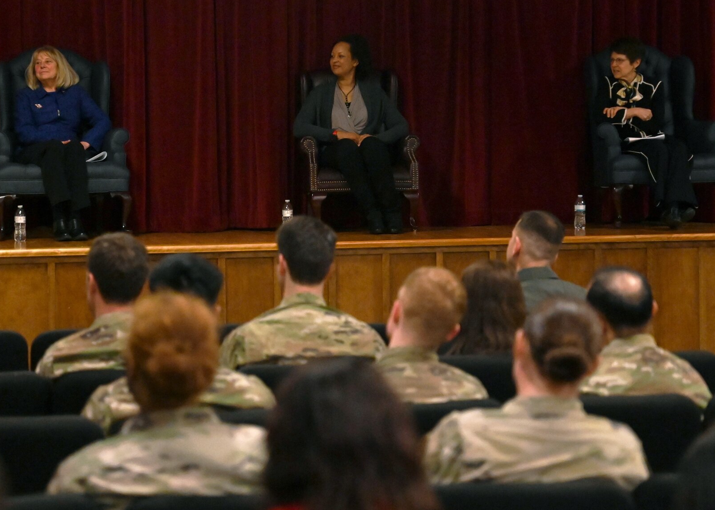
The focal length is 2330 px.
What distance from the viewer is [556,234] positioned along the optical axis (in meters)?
7.93

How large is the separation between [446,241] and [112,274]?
5.57 meters

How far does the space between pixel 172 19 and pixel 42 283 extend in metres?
3.11

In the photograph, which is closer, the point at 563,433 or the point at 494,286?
the point at 563,433

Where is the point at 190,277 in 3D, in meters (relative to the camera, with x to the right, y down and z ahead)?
(-0.43, 0.06, 6.01)

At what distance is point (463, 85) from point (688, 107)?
4.92 ft

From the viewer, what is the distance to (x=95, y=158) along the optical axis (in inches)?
495

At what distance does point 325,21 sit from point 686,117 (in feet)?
7.49

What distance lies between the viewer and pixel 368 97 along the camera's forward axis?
13.4 m

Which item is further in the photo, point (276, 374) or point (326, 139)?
point (326, 139)

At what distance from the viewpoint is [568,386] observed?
420 centimetres

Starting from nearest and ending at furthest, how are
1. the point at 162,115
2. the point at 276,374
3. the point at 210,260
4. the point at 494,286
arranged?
the point at 276,374 → the point at 494,286 → the point at 210,260 → the point at 162,115

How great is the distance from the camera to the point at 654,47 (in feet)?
47.3

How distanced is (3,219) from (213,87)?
1993mm

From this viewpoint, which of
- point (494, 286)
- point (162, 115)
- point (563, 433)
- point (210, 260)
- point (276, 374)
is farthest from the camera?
point (162, 115)

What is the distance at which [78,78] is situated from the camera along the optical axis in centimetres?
1324

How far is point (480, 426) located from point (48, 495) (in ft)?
2.95

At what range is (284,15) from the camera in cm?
1408

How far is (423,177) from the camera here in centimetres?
1463

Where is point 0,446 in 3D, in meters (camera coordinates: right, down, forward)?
(-0.65, 0.35, 4.26)

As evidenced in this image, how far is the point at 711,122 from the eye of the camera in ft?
43.2

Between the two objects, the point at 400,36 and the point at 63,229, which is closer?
the point at 63,229

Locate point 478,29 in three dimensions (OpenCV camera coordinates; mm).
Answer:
(751, -1403, 14455)
